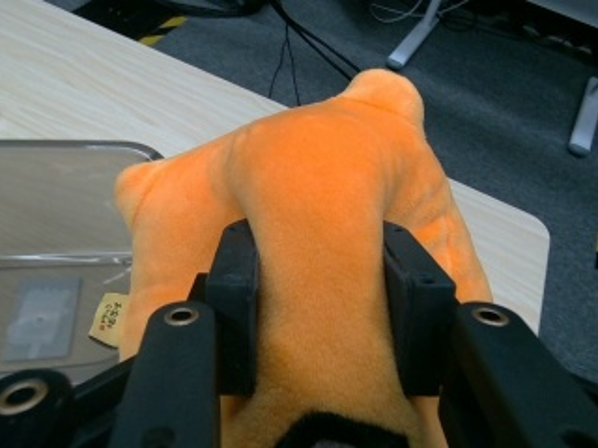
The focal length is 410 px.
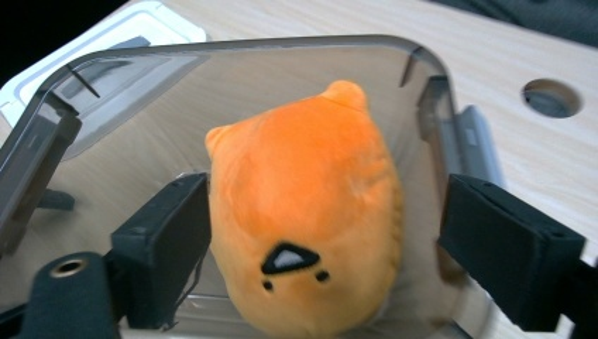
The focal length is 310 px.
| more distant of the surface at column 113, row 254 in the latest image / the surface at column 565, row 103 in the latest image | The surface at column 565, row 103 in the latest image |
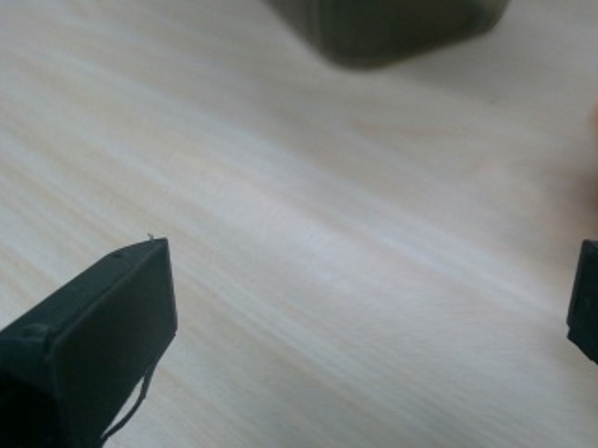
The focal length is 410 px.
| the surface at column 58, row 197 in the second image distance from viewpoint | 12 inches |
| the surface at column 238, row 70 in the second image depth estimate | 14 inches |
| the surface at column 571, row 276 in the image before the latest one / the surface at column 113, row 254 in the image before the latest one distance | 4 inches |
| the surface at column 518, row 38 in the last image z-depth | 9 inches |
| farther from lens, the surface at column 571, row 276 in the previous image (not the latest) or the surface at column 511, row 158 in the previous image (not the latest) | The surface at column 511, row 158 in the previous image (not the latest) |
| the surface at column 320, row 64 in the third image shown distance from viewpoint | 9 inches |
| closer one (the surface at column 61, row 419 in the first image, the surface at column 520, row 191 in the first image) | The surface at column 61, row 419 in the first image |
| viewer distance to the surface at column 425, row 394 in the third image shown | 5 inches |
